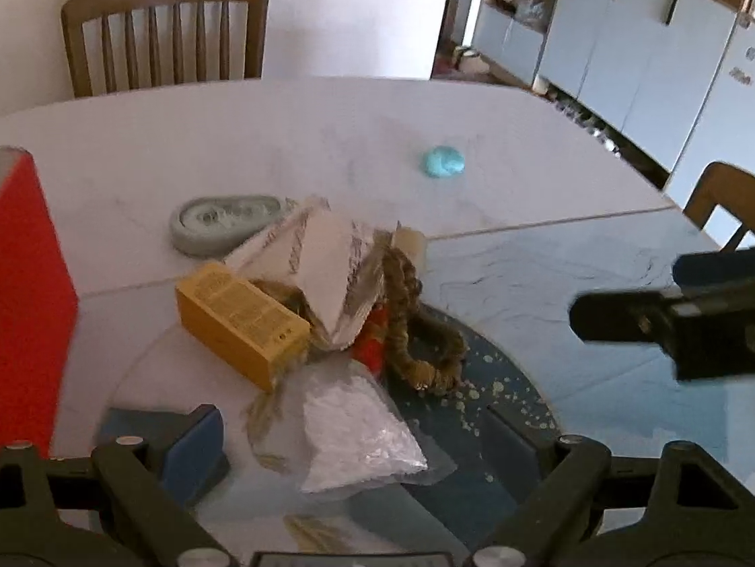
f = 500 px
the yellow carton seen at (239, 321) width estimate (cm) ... 3.9
